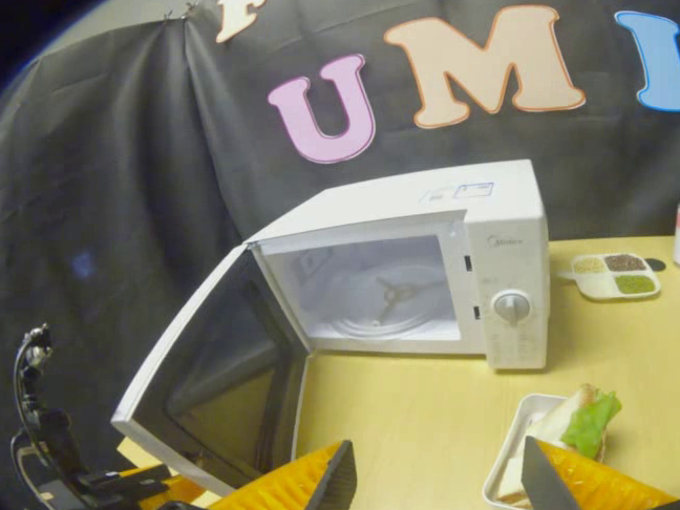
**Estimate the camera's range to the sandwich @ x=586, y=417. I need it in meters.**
0.172 m from the camera.

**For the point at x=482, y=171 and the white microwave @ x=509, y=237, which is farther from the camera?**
The point at x=482, y=171 is further away.

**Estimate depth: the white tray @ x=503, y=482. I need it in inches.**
It's 8.6 in away.

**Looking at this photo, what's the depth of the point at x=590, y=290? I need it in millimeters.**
It's roughly 446 mm from the lens.

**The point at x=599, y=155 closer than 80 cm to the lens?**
yes

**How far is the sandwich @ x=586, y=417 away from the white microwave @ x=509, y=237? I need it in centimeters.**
I get 20.5 cm.

